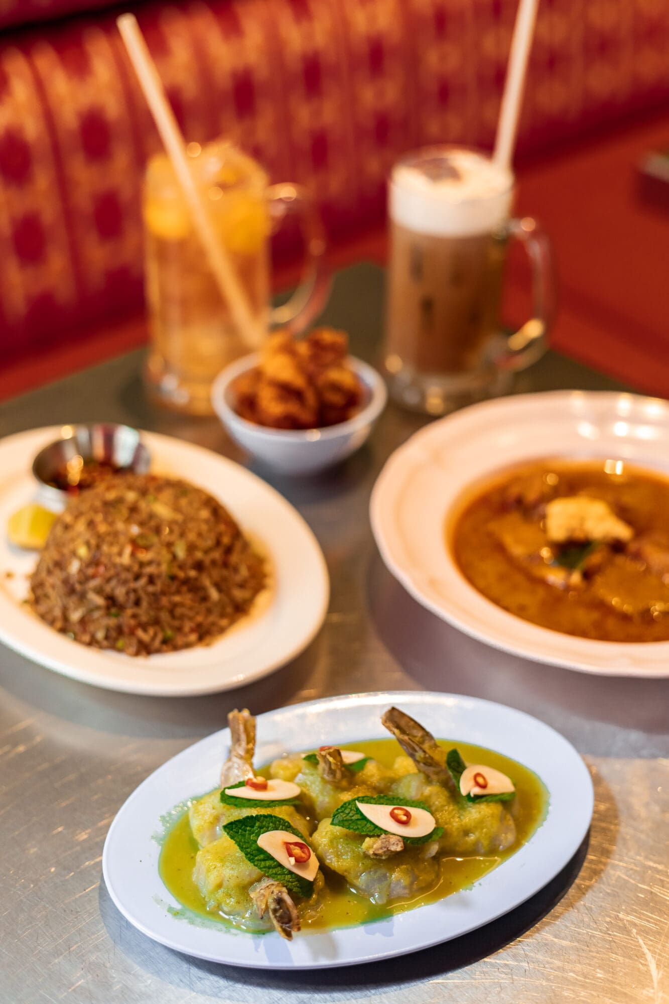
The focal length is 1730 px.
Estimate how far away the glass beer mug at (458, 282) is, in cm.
114.6
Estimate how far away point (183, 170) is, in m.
1.085
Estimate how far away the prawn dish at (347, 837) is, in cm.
82.3
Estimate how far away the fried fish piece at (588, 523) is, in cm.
101.1
